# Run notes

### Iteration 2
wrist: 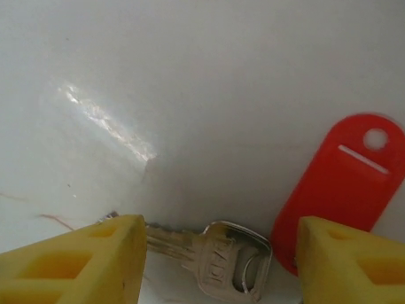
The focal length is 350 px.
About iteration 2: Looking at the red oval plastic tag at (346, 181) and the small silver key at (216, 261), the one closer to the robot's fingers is the small silver key.

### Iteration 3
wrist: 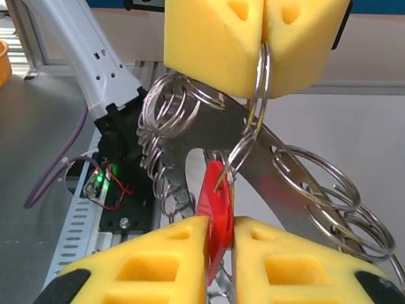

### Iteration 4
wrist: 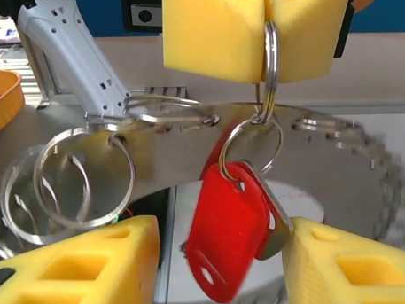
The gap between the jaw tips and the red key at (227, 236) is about five millimetres.
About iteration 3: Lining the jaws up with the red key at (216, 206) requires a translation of one millimetre to the left and seven millimetres up.
